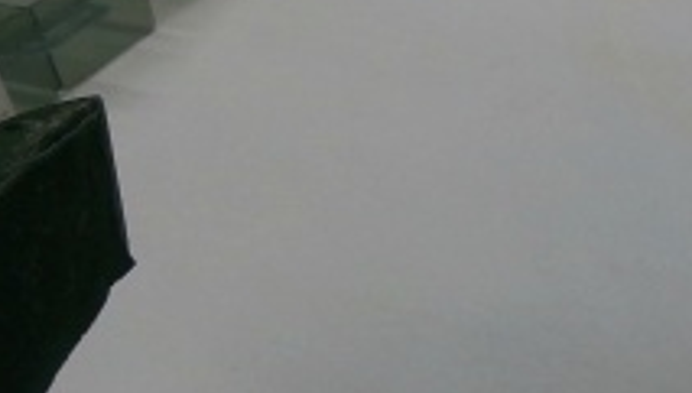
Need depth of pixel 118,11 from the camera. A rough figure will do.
32 cm
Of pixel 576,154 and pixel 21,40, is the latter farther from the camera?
Yes
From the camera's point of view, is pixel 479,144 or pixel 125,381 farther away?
Pixel 479,144
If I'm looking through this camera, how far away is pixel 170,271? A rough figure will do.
22 cm
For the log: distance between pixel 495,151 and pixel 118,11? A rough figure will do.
18 cm
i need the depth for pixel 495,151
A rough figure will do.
24 cm
